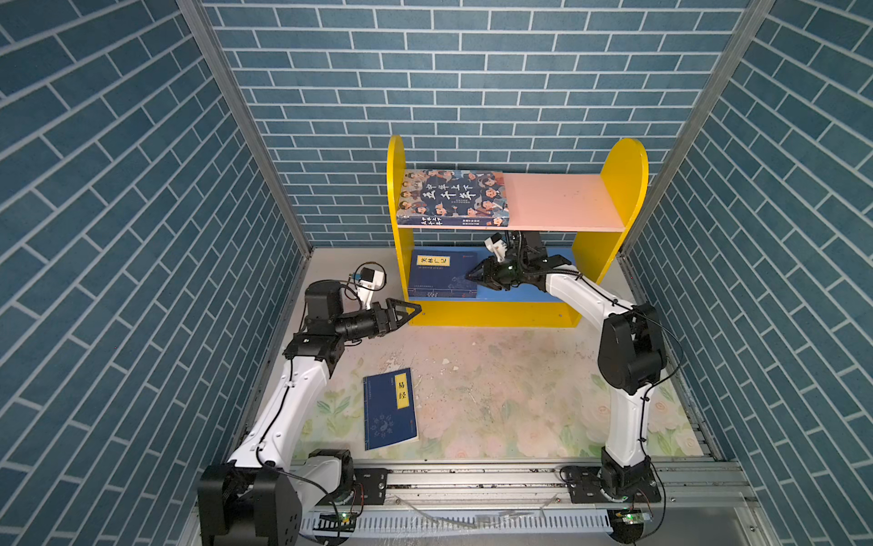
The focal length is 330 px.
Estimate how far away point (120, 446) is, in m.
0.57
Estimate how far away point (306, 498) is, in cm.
52.1
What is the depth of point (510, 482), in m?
0.76
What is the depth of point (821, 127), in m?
0.60
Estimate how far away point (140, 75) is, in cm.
60.1
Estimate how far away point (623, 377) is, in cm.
54.3
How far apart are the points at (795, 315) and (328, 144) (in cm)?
117.3
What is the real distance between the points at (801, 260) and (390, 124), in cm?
97.5
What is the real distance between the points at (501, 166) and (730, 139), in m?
0.57
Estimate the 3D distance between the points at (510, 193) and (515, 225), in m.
0.11
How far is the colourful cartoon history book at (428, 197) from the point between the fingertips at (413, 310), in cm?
25.4
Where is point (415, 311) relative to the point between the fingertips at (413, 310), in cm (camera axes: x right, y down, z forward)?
1.0, -0.3, -4.4
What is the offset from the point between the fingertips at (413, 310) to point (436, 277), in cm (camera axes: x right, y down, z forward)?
4.4, -7.5, 17.7
